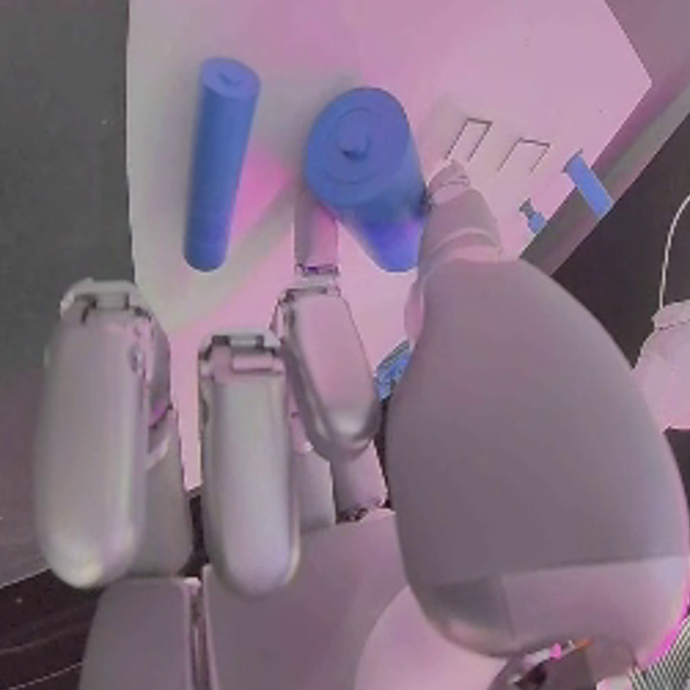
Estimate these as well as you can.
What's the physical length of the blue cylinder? 0.048 m
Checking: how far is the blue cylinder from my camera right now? 0.079 m
